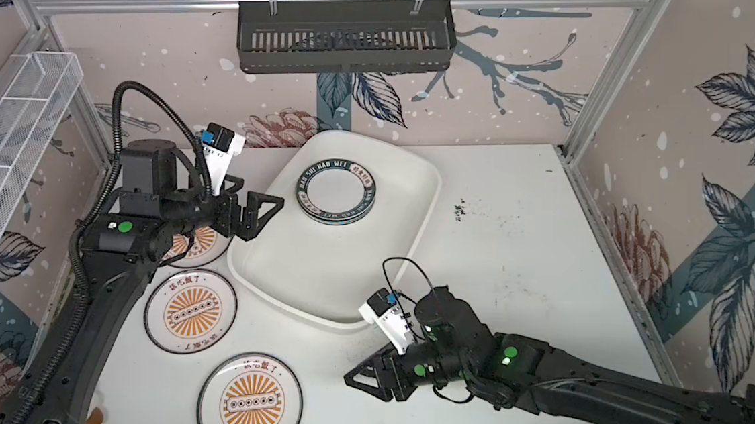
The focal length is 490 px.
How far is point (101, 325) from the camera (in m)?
0.47
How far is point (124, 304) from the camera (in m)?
0.51
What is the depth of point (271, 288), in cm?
98.6
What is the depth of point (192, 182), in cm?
70.8
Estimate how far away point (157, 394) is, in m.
0.85
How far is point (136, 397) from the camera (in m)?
0.85
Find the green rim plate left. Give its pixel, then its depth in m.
(330, 192), 1.122 m
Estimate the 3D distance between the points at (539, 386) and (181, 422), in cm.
57.6
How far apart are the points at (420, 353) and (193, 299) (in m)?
0.49
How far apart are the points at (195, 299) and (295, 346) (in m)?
0.23
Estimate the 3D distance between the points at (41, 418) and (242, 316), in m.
0.56
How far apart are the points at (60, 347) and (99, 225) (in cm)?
14.7
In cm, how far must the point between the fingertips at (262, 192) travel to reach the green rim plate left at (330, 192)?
38.5
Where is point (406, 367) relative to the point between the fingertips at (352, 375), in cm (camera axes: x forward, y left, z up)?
-7.5, -7.0, 3.9
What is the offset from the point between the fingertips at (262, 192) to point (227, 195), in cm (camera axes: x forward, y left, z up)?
-10.5, 3.5, -0.5
